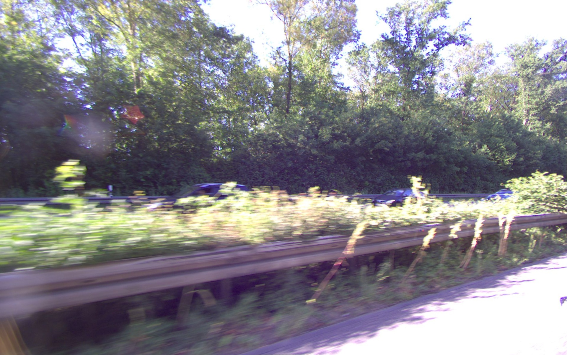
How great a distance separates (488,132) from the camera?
134 feet

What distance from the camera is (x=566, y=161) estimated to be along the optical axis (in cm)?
4671

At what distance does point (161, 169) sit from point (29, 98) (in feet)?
23.9

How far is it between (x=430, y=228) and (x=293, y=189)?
19.3m

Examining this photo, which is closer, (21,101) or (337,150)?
(21,101)

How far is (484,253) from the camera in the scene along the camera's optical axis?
5.61 m

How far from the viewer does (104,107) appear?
54.0 feet

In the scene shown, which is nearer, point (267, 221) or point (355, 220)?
point (267, 221)

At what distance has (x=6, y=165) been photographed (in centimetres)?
1497

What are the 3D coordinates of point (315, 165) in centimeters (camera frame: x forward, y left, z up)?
(2529, -264, 114)

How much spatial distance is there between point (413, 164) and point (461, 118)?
31826mm

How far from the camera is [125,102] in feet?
57.5

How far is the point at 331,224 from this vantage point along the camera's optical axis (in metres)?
3.90

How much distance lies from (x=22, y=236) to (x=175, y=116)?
11992 millimetres

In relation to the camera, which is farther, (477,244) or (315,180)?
(315,180)

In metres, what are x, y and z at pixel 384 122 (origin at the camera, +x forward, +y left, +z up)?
(27.01, -9.19, 5.06)

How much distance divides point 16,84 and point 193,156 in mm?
9519

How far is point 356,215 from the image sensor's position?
4.52m

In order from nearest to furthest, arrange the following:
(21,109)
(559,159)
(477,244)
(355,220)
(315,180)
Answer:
1. (355,220)
2. (477,244)
3. (21,109)
4. (315,180)
5. (559,159)

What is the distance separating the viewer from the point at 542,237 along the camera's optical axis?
23.9 feet

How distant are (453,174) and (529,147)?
15614mm

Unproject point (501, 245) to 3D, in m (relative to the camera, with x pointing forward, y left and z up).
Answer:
(5.82, -4.32, -1.26)

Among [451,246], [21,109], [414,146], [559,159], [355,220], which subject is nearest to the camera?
[355,220]
